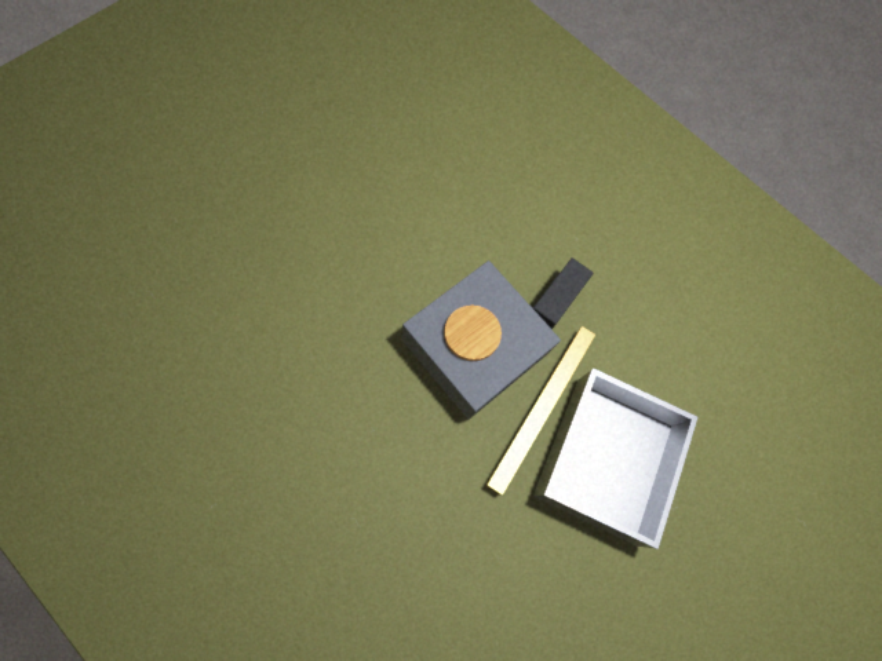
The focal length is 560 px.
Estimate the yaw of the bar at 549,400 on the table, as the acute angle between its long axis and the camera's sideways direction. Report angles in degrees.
57

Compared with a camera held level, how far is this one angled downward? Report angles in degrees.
71

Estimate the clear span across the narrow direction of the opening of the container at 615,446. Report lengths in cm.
8

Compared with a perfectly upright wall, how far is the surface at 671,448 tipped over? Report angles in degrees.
1

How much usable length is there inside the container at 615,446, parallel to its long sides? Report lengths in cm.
10

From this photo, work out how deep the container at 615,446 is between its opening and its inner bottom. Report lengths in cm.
3

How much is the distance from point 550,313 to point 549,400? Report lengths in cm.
7

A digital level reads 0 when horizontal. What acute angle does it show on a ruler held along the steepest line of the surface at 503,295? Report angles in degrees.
0

